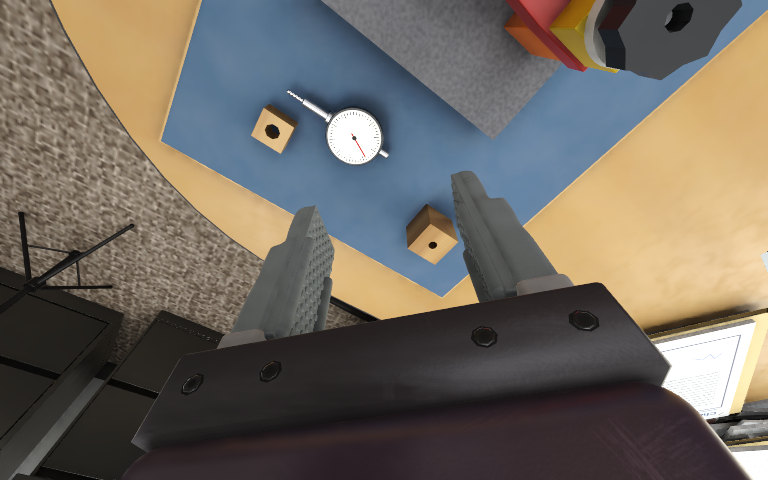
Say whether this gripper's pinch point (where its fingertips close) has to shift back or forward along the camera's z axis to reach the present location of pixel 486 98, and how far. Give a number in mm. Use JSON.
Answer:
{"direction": "forward", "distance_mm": 111}

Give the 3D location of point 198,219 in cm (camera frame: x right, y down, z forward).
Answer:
(-74.2, -8.2, 126.5)

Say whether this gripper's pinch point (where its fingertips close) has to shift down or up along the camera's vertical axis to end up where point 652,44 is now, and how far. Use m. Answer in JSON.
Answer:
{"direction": "up", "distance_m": 0.063}

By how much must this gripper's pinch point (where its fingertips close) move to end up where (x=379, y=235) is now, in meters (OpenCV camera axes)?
(-0.008, 0.006, 0.245)

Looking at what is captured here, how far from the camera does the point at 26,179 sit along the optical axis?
46.44 inches

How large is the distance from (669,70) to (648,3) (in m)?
0.03

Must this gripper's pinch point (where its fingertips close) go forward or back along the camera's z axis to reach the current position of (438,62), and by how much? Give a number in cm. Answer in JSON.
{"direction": "forward", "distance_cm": 9.7}

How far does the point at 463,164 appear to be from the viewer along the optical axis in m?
0.34

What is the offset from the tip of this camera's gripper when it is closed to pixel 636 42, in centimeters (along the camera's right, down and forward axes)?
(9.4, -6.3, -3.2)

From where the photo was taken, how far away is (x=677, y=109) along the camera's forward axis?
12.46 inches

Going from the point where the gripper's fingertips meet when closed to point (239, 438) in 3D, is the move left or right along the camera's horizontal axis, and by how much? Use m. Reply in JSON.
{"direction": "left", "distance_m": 0.028}

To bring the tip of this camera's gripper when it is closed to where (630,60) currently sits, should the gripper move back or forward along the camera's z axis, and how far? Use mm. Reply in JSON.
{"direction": "back", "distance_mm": 29}

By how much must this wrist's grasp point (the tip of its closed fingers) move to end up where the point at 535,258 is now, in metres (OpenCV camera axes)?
(0.039, 0.017, -0.067)

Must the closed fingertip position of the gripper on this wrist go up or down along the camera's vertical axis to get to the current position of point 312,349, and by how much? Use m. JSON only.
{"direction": "down", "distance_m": 0.035}

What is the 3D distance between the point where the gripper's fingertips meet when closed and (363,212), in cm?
22.9

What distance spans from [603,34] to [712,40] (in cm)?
3.7

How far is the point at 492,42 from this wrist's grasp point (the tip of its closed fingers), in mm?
184

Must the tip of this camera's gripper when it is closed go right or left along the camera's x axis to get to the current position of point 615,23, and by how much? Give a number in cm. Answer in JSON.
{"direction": "right", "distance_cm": 8.7}

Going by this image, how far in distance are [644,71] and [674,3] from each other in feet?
0.07

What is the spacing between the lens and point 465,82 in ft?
0.84
